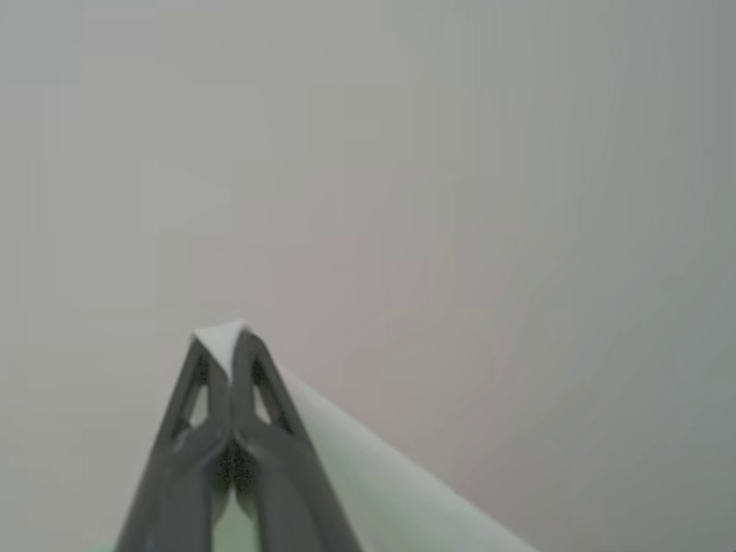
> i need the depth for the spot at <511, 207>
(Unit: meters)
0.455 meters.
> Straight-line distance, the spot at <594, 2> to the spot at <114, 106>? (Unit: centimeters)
I get 32.7 centimeters.
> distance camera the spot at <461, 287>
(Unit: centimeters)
Close to 47.6 centimeters.
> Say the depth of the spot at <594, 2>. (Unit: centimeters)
41.6 centimeters from the camera.
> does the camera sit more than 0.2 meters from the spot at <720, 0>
Yes
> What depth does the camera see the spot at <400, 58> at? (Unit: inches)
I'd estimate 15.5 inches.
